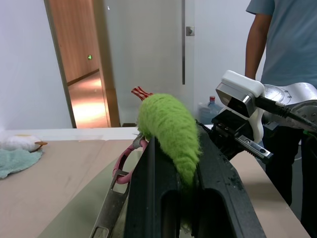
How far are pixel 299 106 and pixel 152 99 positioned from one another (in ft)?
0.83

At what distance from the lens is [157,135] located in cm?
7.3

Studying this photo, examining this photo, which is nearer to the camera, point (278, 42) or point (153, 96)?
point (153, 96)

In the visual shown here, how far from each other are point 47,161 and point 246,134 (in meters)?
0.47

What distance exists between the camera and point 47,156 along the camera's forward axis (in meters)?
0.52

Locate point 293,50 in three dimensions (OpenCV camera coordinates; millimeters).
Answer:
(478, -242, 695)

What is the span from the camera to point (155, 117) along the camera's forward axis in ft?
0.26

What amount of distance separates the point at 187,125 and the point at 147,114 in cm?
2.0

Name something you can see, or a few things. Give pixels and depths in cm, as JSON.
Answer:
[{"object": "green plush keychain", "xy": [168, 131], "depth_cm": 7.0}]

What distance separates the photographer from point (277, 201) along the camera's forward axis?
0.34m

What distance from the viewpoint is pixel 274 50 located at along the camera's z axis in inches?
30.00

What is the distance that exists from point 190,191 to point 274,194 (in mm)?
371

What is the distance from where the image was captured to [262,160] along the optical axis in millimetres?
211

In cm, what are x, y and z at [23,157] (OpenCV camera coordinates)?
(-33.1, 9.6, 48.2)

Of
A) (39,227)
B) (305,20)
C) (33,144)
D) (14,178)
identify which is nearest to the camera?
(39,227)

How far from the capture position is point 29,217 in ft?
1.10

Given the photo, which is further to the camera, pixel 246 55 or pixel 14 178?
pixel 246 55

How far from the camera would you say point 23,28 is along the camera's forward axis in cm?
80.2
